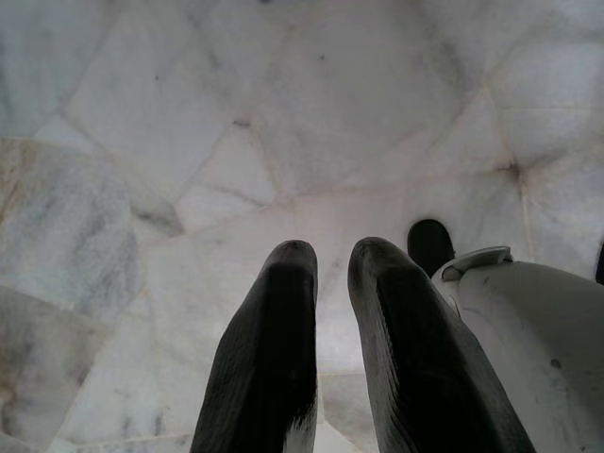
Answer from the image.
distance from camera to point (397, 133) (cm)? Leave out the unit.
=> 65.0
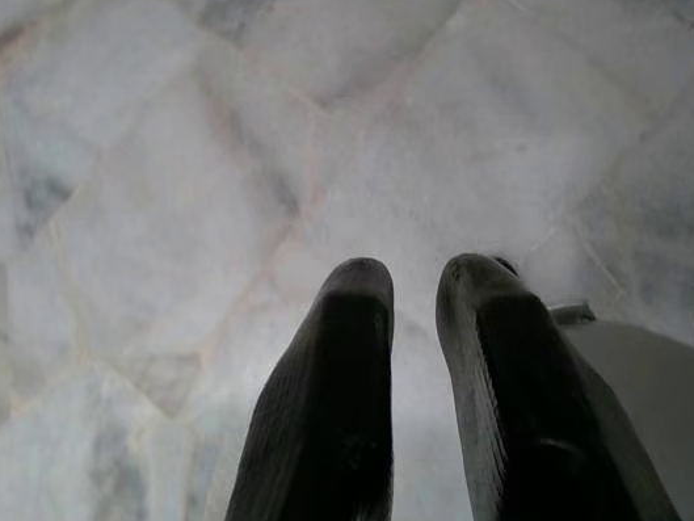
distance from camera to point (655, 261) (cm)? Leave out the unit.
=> 60.7
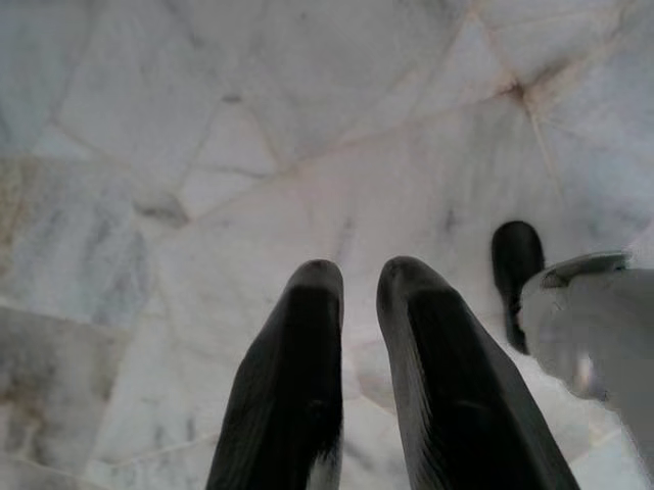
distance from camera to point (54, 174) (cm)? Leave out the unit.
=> 87.9
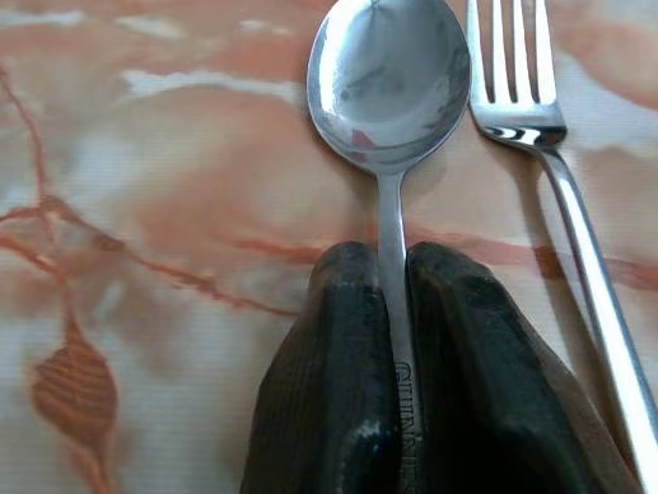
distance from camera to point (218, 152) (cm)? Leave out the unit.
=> 13.2
